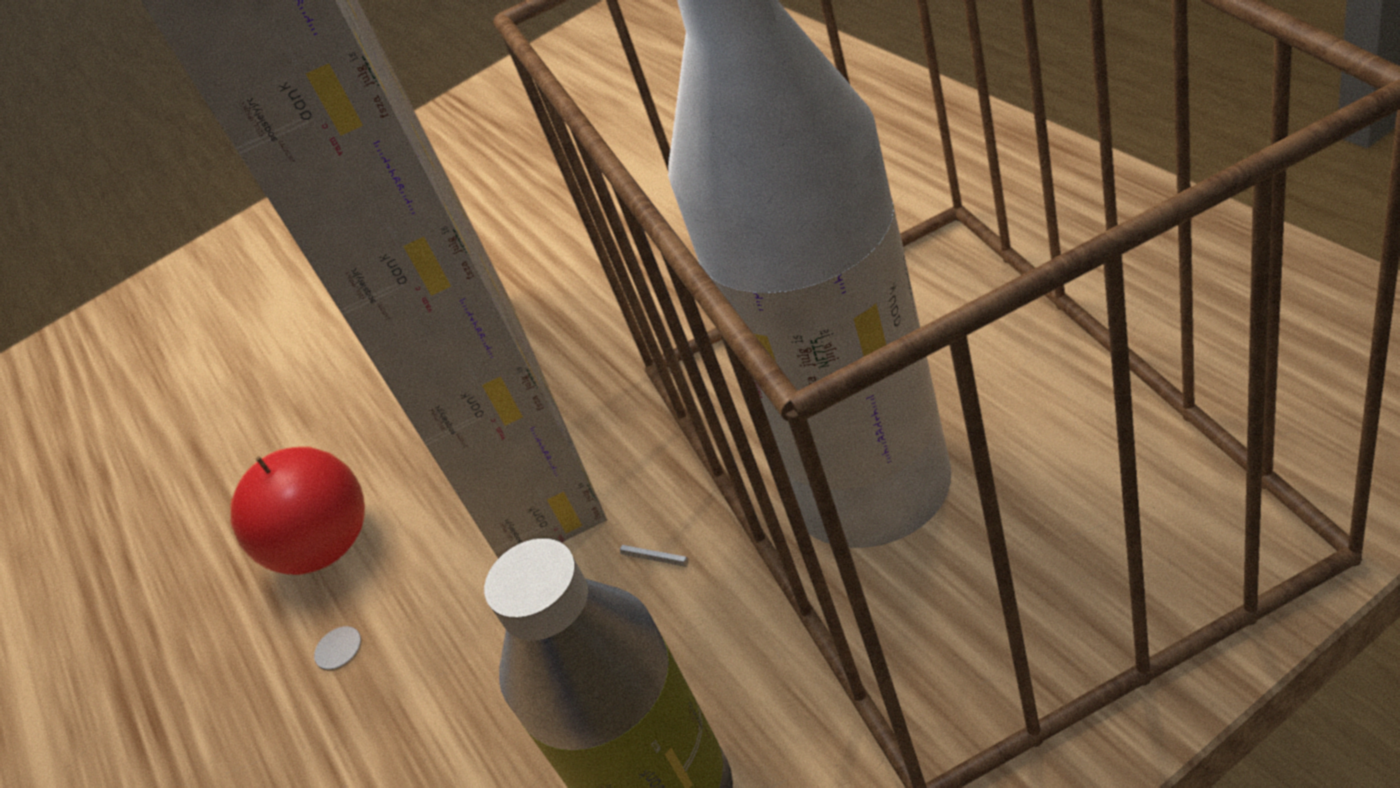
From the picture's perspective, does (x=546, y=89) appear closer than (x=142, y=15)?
Yes

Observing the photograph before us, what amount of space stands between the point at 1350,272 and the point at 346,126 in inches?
17.62

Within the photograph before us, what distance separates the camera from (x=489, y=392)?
531 millimetres

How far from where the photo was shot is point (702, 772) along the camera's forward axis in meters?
0.454

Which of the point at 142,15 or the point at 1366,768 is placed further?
the point at 142,15

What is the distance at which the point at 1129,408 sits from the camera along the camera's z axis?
365 millimetres

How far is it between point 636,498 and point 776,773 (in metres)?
0.167

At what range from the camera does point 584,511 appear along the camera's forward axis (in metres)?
0.591

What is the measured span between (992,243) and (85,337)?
2.002 feet

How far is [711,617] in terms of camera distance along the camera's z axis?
543mm

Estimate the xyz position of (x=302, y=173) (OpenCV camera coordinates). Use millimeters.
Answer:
(-141, -78, 446)

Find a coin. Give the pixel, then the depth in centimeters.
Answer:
(338, 648), 58.9 centimeters

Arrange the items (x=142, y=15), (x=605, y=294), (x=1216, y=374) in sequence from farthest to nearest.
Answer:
(x=142, y=15) → (x=605, y=294) → (x=1216, y=374)

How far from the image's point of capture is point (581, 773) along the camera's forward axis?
1.397 ft

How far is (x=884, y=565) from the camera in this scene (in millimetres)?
537

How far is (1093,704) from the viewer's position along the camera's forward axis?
18.01 inches

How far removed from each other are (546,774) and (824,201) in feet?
0.849

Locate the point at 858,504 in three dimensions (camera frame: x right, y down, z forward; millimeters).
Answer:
(66, 46, 526)
